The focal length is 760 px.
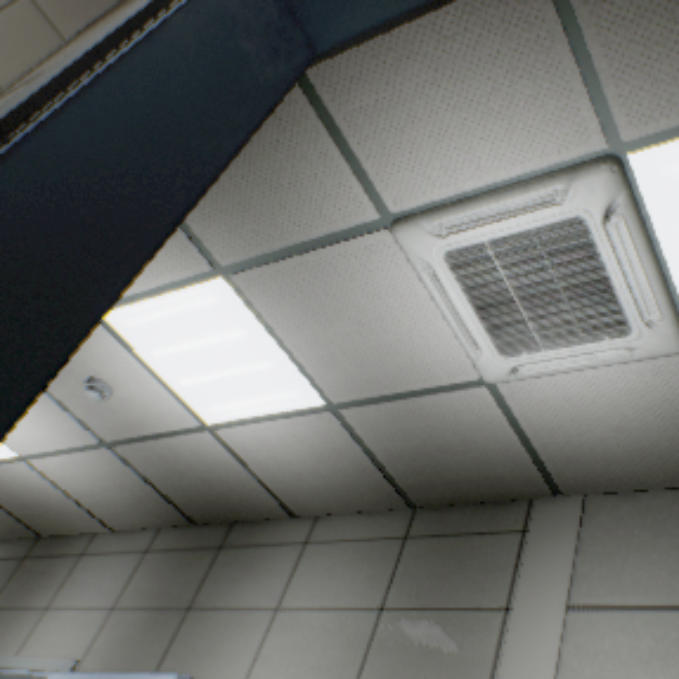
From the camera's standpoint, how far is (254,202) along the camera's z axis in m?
3.45

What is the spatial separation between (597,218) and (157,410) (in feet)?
10.4

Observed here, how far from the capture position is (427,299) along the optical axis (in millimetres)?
3479

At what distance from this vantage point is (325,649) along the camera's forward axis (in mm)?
4359

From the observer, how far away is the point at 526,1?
2.42 metres

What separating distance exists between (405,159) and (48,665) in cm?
468

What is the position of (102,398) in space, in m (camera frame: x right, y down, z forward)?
(-1.42, 0.38, 4.95)

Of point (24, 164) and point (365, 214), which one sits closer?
point (24, 164)

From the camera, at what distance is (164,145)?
111 cm

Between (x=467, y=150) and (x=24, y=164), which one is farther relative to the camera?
(x=467, y=150)

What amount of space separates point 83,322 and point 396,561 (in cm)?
390

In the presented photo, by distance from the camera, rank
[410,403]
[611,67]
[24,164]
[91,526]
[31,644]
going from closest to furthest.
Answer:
[24,164] < [611,67] < [410,403] < [31,644] < [91,526]

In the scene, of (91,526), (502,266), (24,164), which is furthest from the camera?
(91,526)

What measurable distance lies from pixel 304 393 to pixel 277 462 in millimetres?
808

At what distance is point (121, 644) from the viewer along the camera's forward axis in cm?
544

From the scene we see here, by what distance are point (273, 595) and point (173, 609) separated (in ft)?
2.89

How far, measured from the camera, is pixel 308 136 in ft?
10.2

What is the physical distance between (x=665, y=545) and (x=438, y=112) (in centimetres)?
240

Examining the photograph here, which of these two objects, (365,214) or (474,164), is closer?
(474,164)

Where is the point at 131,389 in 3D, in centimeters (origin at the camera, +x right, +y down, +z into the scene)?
(-124, 32, 490)

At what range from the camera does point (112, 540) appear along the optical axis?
6.53 m

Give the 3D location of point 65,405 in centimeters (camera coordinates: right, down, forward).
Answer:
(-178, 46, 536)

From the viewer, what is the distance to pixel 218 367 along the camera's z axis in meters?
4.43
